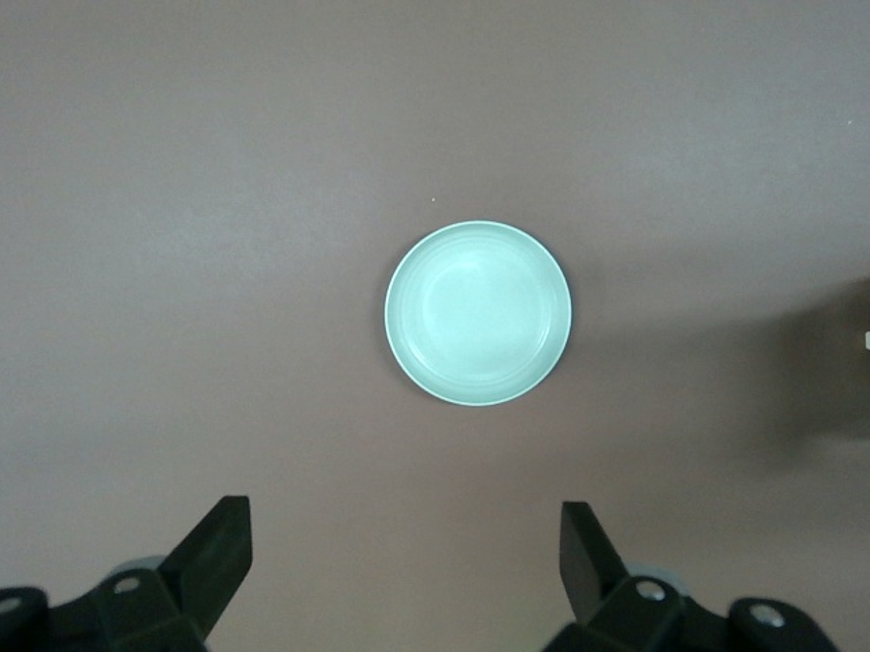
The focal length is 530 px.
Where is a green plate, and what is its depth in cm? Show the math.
Position in the image: (479, 298)
Edge pixels: (385, 313), (571, 313)
Size in pixels = 571 − 385 = 186 px
Physical size ≈ 18.5 cm
Distance from the camera = focal length × physical size / size in pixels = 530 × 18.5 / 186 = 52.7 cm
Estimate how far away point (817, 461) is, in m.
0.547
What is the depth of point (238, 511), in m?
0.135
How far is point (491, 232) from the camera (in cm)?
52.1
